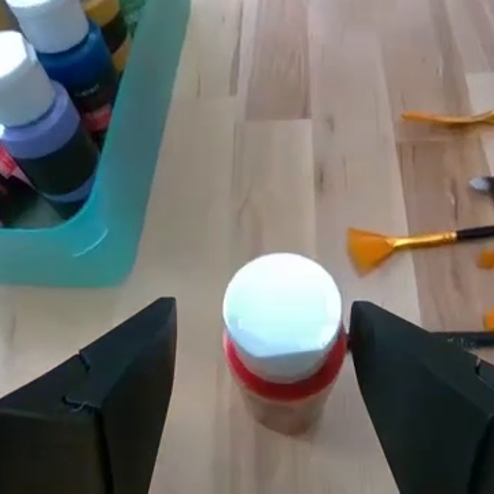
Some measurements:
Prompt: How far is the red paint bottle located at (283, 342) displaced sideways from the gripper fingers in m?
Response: right by 0.002

